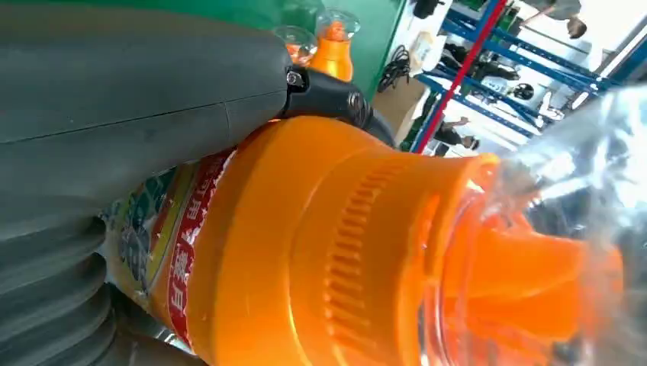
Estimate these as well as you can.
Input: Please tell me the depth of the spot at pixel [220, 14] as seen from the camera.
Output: 30.5 centimeters
